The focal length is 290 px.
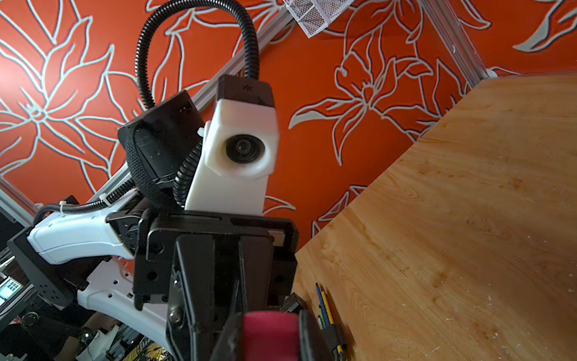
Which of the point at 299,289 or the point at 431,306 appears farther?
the point at 299,289

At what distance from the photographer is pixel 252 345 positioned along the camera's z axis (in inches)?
3.38

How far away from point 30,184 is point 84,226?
44.2cm

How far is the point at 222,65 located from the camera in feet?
2.148

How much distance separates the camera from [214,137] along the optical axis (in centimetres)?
14.9

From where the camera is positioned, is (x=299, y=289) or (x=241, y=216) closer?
(x=241, y=216)

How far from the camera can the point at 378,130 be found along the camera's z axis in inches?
30.52

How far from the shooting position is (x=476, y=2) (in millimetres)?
635

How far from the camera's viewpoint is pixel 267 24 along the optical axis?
64.1 cm

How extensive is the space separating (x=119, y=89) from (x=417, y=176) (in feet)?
2.242

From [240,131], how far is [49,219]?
0.386 meters

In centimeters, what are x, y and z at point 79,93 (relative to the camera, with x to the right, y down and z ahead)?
(-46.9, -18.2, 61.2)

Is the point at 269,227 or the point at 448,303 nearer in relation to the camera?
the point at 269,227

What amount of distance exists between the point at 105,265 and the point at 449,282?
1.632 feet

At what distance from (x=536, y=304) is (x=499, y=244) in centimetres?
9.0

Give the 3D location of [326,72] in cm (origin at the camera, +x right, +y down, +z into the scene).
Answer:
(9.2, -25.1, 71.2)

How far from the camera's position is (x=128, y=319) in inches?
16.62

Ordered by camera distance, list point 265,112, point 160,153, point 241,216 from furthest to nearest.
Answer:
point 160,153 → point 241,216 → point 265,112

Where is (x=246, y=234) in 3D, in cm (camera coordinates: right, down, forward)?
(-2.6, 3.0, 17.4)

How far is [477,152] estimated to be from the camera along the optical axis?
1.871 ft

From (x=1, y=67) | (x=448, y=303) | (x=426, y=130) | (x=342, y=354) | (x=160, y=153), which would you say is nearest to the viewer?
(x=160, y=153)

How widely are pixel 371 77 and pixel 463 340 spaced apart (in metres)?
0.563

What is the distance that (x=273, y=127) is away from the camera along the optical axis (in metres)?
0.158
